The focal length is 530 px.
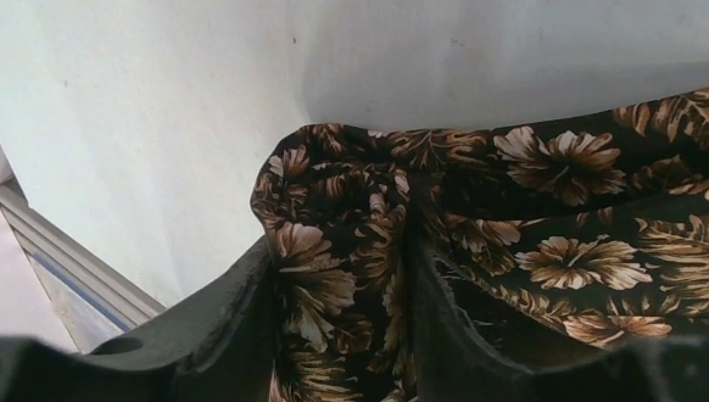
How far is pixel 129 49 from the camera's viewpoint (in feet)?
0.65

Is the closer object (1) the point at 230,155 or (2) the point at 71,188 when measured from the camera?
(1) the point at 230,155

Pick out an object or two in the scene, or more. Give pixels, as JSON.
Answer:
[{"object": "brown floral tie", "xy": [565, 257]}]

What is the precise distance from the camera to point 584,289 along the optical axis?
0.12 metres

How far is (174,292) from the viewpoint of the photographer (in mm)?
314

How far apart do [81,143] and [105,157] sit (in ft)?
0.07

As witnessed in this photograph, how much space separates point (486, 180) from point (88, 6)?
0.561 feet

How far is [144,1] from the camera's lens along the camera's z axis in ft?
0.58

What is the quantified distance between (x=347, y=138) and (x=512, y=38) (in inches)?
2.08

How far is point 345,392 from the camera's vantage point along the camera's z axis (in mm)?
131

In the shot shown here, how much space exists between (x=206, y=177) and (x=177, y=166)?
0.061ft

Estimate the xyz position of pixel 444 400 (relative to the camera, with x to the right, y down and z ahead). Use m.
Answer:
(0.015, 0.032, 0.086)

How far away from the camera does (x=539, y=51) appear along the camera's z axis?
107mm

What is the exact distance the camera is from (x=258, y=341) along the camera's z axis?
0.10 meters

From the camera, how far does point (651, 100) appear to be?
94 millimetres

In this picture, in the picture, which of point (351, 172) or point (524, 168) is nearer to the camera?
point (524, 168)

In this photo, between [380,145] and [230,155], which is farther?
[230,155]

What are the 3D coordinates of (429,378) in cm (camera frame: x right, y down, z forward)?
(1.4, 3.4, 10.2)
